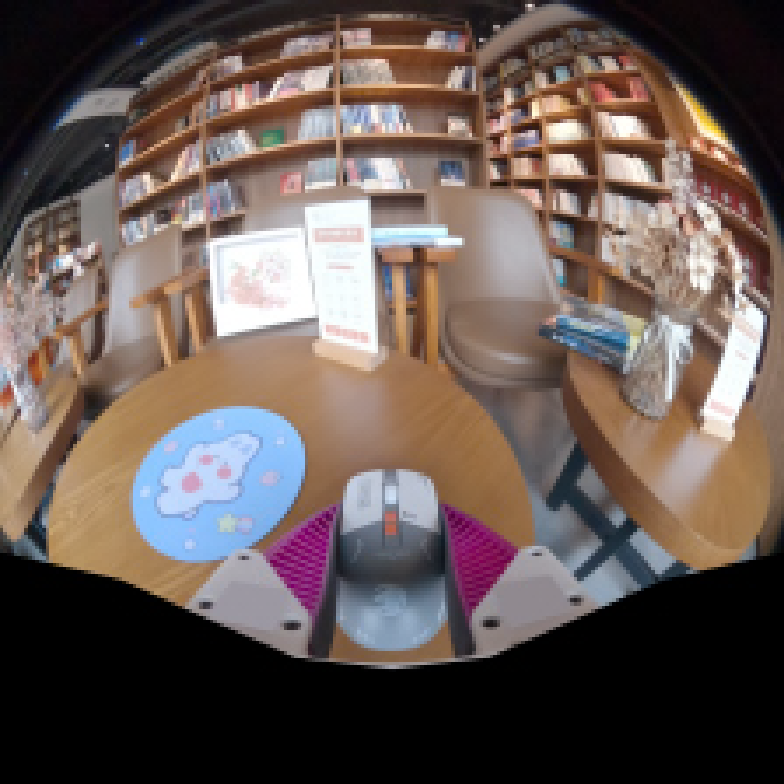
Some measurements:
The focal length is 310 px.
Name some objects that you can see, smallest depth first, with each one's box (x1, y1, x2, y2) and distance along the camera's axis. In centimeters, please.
1. round blue mouse pad: [133, 406, 304, 564], 24.1 cm
2. white sign with wooden base: [304, 200, 388, 371], 34.2 cm
3. book: [539, 318, 630, 374], 42.7 cm
4. book: [556, 298, 648, 350], 44.3 cm
5. white picture frame: [206, 228, 318, 336], 76.4 cm
6. brown leather chair: [192, 178, 392, 346], 85.1 cm
7. brown leather chair: [427, 186, 567, 388], 96.0 cm
8. book: [438, 161, 466, 186], 153.8 cm
9. book: [280, 172, 304, 196], 156.2 cm

